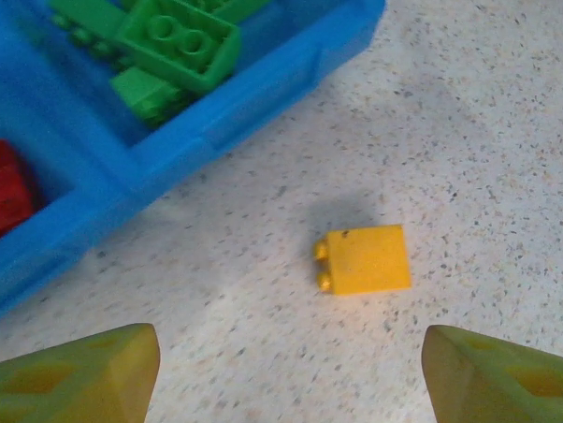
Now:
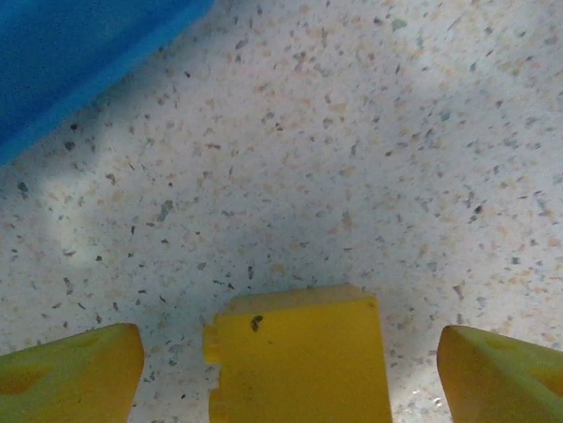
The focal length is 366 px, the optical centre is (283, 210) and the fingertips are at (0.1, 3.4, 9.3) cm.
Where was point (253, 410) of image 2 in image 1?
[344, 274]
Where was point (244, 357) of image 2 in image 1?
[339, 250]
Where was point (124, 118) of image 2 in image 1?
[260, 141]
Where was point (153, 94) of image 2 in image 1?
[275, 129]
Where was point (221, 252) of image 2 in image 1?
[312, 214]
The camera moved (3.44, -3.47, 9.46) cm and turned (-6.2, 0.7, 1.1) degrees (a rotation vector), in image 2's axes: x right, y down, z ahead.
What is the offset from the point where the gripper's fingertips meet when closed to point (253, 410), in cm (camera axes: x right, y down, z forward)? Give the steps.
Same point in image 1: (344, 274)
Lens distortion: small
Without the rotation = (344, 274) rotated by (6.2, -0.7, -1.1) degrees = (339, 233)
Parallax in y = 233 - 410 = -177 px
Pixels from centre = 233 - 210 = 23 px
Depth = (focal length * move down - pixels from centre * move ahead) / parallax = (366 * (-3.47) - 23 * 9.46) / (-177) = (-1270.02 - 217.58) / (-177) = -1487.6 / (-177) = 8.4 cm
Right of the camera = (x - centre x) * depth / focal length = (253 - 283) * 8.4 / 366 = -0.7 cm
Down from the camera = (y - centre y) * depth / focal length = (410 - 210) * 8.4 / 366 = 4.6 cm
Offset = (right, down, depth) - fingertips = (-0.7, 4.6, 8.4) - (0.1, 3.4, 9.3) = (-0.8, 1.2, -0.9) cm
Would closing now pinch that exact spot? yes
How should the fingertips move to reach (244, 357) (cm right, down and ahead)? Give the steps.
Same point in image 1: (339, 250)
Lens distortion: small
Without the rotation = (339, 250) rotated by (6.2, -0.7, -1.1) degrees = (334, 209)
Parallax in y = 209 - 357 = -148 px
Pixels from centre = 209 - 210 = -1 px
Depth = (focal length * move down - pixels from centre * move ahead) / parallax = (366 * (-3.47) - (-1) * 9.46) / (-148) = (-1270.02 - (-9.46)) / (-148) = -1260.56 / (-148) = 8.5 cm
Right of the camera = (x - centre x) * depth / focal length = (244 - 283) * 8.5 / 366 = -0.9 cm
Down from the camera = (y - centre y) * depth / focal length = (357 - 210) * 8.5 / 366 = 3.4 cm
Offset = (right, down, depth) - fingertips = (-0.9, 3.4, 8.5) - (0.1, 3.4, 9.3) = (-1.0, 0.0, -0.8) cm
Would closing now pinch that exact spot? yes
